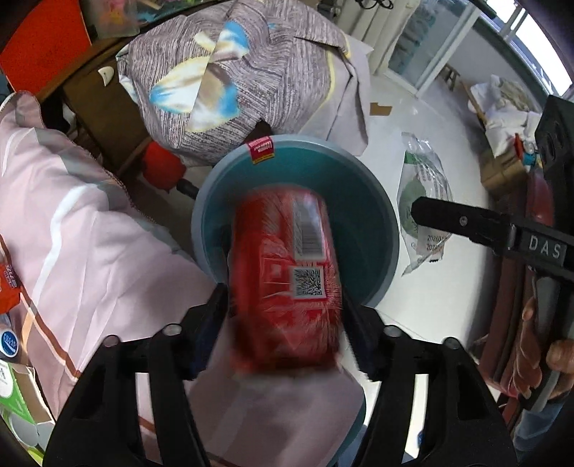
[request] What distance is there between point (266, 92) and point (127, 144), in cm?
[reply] 48.9 centimeters
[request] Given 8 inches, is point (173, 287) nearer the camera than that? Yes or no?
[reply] yes
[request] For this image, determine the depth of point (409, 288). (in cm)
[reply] 68.6 centimeters
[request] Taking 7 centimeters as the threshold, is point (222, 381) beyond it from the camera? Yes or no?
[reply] yes
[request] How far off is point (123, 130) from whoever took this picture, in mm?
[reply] 424 millimeters
